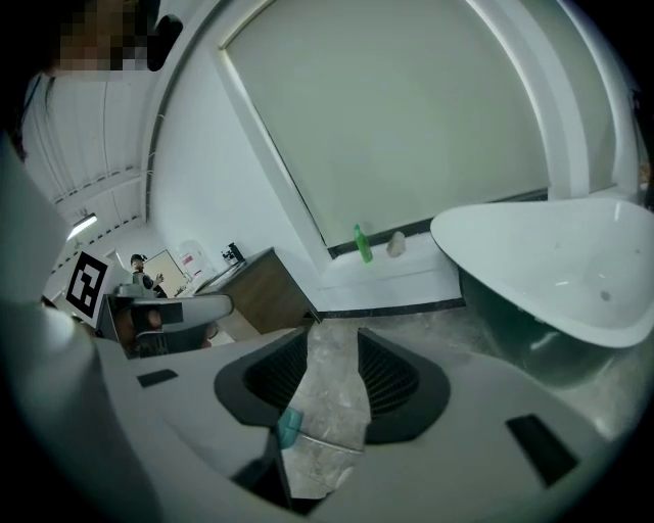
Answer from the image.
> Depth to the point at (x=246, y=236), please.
approximately 45.7 inches
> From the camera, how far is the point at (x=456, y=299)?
approximately 30.4 inches
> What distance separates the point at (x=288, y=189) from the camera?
approximately 38.0 inches
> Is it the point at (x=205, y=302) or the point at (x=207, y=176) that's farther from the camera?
the point at (x=207, y=176)
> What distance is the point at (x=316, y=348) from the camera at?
approximately 42.8 inches
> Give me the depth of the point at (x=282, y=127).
approximately 31.4 inches
